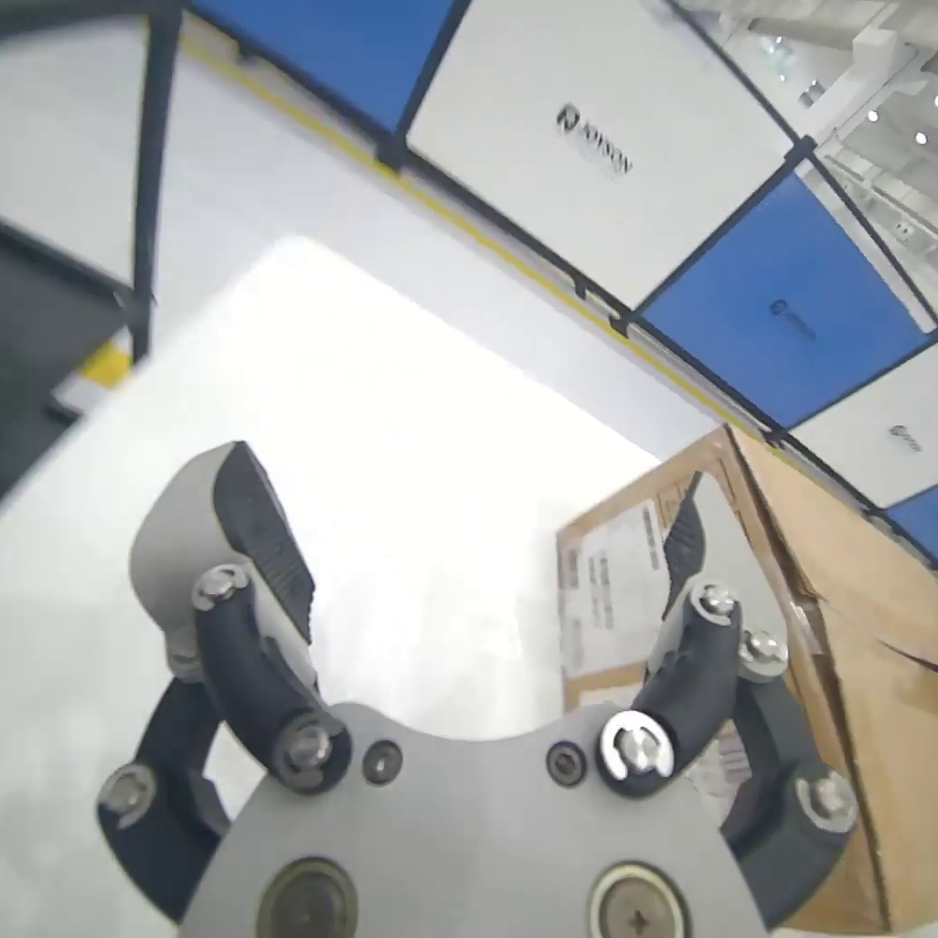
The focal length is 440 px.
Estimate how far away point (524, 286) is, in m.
2.19
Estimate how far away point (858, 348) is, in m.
2.41
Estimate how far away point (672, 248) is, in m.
2.17
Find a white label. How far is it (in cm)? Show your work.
Position in the image: (616, 584)
Edges: (615, 519), (616, 666)
Apparent size = √((616 − 615)² + (666 − 519)²) = 147 px
Real size ≈ 9.5 cm
Distance = focal length × real size ÷ apparent size = 440 × 9.5 ÷ 147 = 28.4 cm
